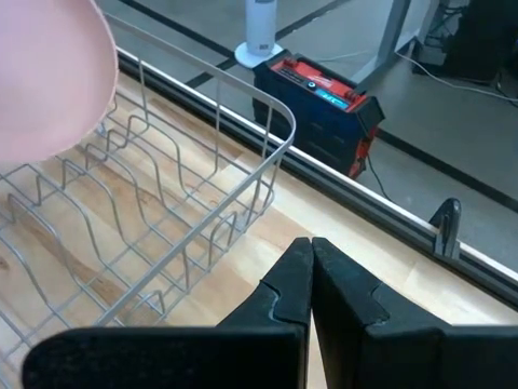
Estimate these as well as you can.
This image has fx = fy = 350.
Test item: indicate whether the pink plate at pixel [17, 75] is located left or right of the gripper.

left

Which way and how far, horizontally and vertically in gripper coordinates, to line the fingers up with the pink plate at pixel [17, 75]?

22.0 cm left / 4.5 cm up

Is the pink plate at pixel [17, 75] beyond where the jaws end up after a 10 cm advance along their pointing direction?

yep

